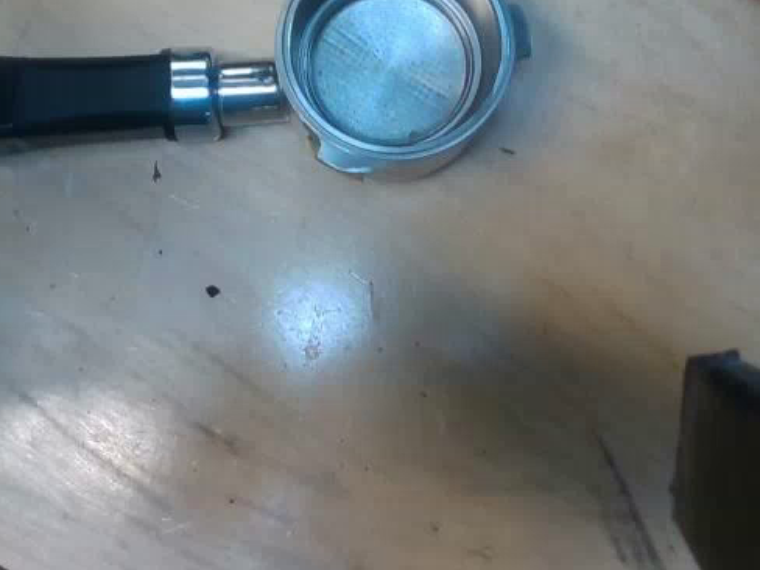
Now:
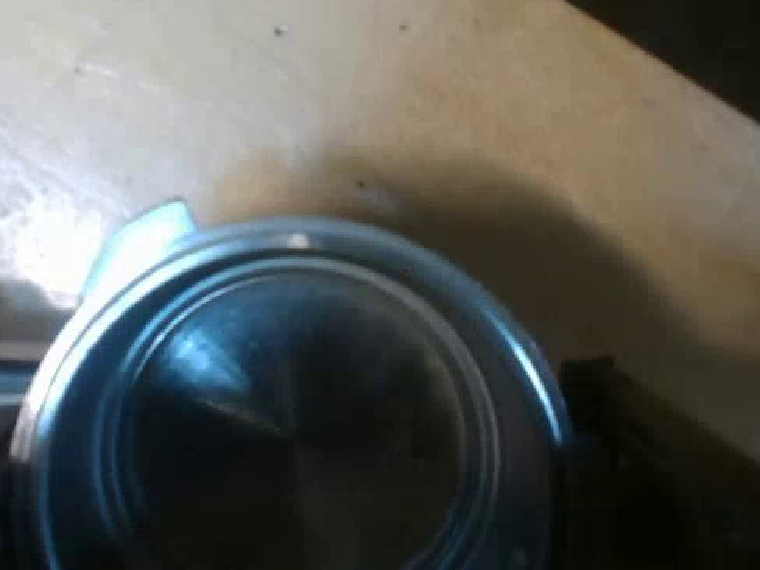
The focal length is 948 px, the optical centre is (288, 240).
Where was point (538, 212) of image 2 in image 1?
out of view
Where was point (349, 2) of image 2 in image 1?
out of view
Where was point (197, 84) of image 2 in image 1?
out of view
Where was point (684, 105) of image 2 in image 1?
out of view
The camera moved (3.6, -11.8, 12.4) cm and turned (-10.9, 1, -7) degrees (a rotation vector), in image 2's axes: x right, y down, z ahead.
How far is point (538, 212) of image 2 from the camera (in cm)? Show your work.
In image 1: out of view, so can't triangulate
Depth ≈ 13.3 cm
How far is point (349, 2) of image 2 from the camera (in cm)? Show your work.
In image 1: out of view, so can't triangulate
Depth ≈ 13.2 cm
